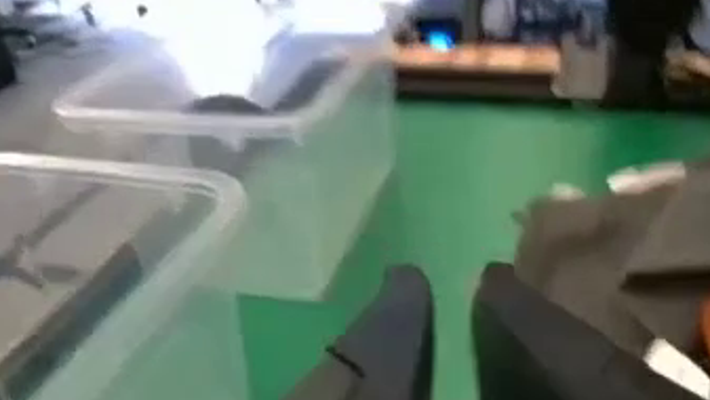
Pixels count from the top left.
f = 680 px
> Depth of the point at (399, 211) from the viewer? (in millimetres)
Approximately 591 millimetres
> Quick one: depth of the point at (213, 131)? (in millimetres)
Approximately 413 millimetres
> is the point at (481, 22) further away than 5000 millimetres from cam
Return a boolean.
False
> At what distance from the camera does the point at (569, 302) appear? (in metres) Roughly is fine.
Approximately 0.42 metres
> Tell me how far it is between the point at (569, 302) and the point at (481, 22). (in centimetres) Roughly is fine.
Approximately 193 centimetres
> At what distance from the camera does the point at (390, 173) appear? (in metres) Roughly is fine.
Approximately 0.65 metres
